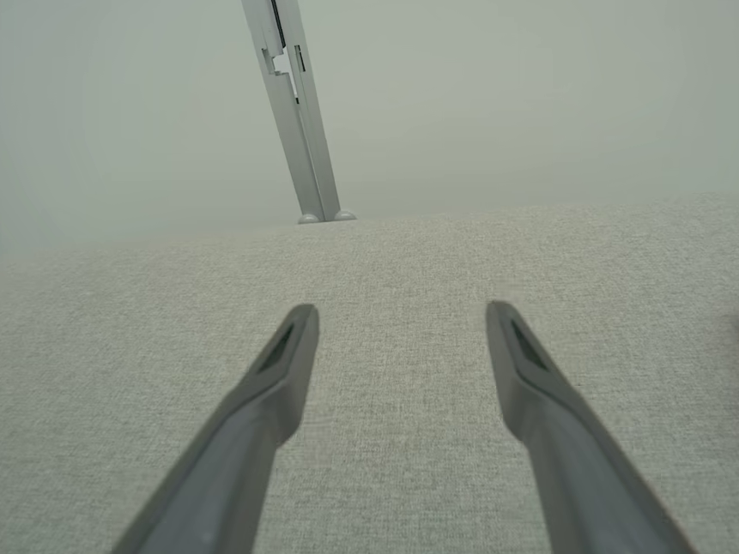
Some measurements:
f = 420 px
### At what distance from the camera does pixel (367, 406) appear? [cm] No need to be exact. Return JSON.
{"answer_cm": 22}

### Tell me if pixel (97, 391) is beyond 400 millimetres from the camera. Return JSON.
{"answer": false}

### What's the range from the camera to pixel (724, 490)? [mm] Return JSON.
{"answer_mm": 160}

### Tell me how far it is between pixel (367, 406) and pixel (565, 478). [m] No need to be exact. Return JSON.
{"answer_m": 0.16}

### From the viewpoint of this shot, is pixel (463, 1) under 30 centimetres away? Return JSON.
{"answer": false}

